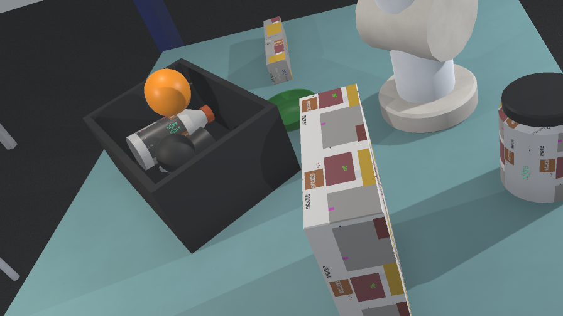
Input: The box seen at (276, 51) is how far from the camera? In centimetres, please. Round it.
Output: About 94 centimeters
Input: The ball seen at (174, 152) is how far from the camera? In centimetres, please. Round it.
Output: About 67 centimeters
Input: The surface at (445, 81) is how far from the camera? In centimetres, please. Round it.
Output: About 68 centimeters
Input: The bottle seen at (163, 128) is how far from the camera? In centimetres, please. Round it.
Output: About 78 centimeters
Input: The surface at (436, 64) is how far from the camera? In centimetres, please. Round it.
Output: About 66 centimeters
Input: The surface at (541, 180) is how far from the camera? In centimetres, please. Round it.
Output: About 52 centimeters
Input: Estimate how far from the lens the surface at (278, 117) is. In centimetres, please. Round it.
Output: About 66 centimeters
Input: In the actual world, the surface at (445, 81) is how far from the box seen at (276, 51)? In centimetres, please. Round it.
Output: About 37 centimeters
